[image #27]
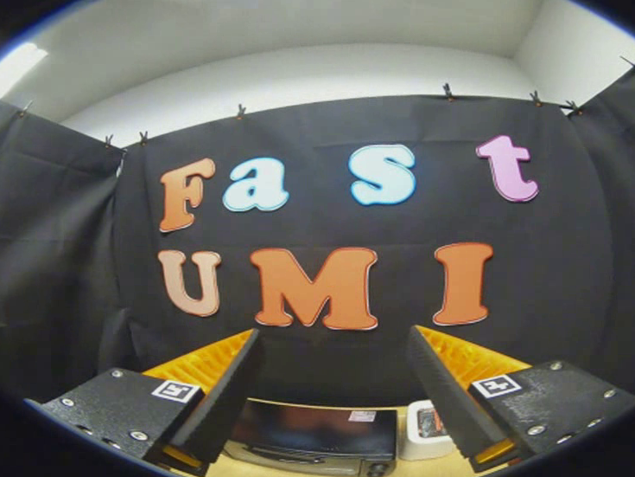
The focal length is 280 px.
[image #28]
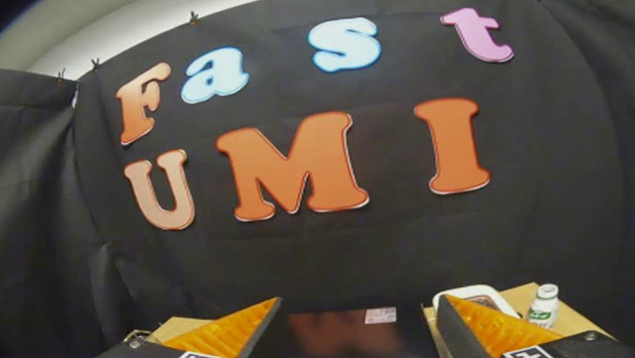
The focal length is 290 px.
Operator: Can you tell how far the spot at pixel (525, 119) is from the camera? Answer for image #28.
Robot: 0.601 m
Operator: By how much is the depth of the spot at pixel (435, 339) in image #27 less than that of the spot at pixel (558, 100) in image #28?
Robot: 0.457 m
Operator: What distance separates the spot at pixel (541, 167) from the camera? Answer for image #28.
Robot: 0.597 m
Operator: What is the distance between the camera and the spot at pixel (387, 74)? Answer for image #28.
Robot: 0.646 m
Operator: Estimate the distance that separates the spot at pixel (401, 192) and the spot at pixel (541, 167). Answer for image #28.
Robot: 0.387 m
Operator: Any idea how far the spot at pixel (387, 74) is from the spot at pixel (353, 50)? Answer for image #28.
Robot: 0.111 m
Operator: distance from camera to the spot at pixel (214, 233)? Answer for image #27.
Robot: 0.766 m
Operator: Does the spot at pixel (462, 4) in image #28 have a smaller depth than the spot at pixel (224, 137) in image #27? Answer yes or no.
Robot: yes
